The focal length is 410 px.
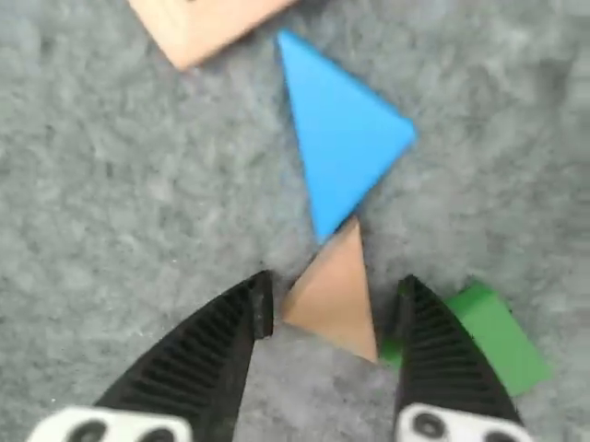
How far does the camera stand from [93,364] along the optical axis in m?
0.132

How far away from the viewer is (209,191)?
10.6cm

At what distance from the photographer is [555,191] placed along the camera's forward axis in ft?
0.342

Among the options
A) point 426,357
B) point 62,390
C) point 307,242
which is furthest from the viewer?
point 62,390

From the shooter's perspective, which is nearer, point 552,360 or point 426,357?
point 426,357

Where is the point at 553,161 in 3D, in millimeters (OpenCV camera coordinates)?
(60, -14, 101)

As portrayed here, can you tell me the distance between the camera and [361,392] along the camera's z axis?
13.7 centimetres

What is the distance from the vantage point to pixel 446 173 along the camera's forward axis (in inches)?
4.05

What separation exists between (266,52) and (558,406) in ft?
0.468

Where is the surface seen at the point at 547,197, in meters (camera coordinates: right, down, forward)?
(0.061, -0.006, 0.105)

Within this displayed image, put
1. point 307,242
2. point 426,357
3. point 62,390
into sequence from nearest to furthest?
point 426,357, point 307,242, point 62,390

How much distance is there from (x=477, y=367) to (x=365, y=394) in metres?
0.058

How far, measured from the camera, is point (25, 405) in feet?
0.464

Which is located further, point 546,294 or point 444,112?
point 546,294

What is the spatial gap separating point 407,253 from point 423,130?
1.33 inches

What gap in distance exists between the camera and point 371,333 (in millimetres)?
114

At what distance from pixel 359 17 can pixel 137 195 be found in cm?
6.8

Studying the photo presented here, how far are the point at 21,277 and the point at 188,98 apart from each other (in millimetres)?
73

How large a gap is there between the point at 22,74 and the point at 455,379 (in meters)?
0.116

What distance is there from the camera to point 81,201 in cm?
10.8

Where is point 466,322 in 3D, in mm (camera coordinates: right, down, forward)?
(43, 27, 111)

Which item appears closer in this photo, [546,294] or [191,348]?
[191,348]

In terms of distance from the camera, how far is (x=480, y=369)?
0.088m
